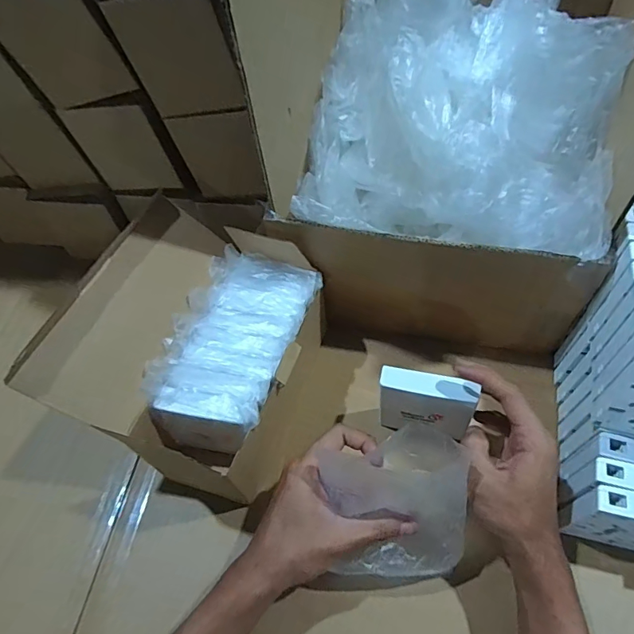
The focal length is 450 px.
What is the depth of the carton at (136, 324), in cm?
42.5
